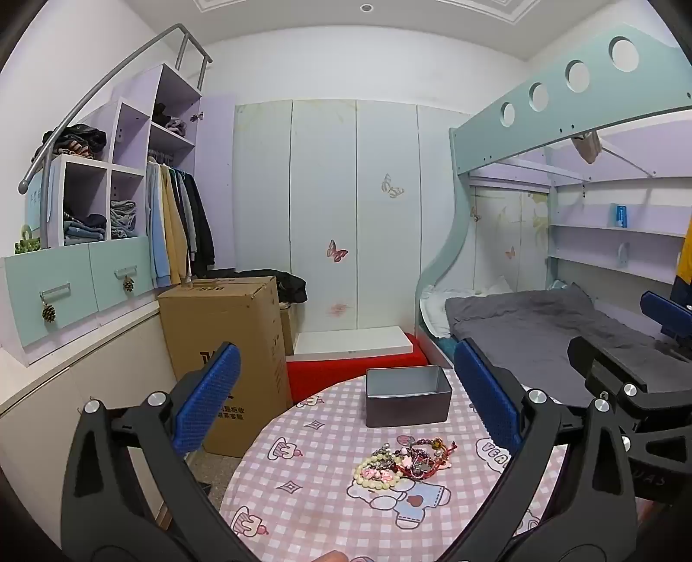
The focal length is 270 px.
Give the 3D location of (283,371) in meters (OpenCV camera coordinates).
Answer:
(-0.292, 0.478, 1.133)

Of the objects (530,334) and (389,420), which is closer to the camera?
(389,420)

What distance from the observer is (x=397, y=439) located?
0.35 metres

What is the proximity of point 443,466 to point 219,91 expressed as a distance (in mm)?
2073

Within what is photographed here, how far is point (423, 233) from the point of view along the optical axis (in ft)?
5.24

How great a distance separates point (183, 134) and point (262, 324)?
1.30m

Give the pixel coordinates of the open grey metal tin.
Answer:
(409,396)

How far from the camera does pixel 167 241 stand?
0.99 m

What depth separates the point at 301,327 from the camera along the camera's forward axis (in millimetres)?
1626

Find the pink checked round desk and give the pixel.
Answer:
(302, 496)

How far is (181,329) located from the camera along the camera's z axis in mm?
860

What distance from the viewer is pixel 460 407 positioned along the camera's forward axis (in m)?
0.42

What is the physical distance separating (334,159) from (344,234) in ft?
1.50

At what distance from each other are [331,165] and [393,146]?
39.9cm

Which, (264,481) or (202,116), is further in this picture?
(202,116)

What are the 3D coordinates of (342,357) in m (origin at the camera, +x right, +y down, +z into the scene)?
(-0.027, 0.473, 1.340)

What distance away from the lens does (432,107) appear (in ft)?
4.87

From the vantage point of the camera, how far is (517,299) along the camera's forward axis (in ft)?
4.40

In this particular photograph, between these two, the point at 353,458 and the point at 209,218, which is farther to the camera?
the point at 209,218
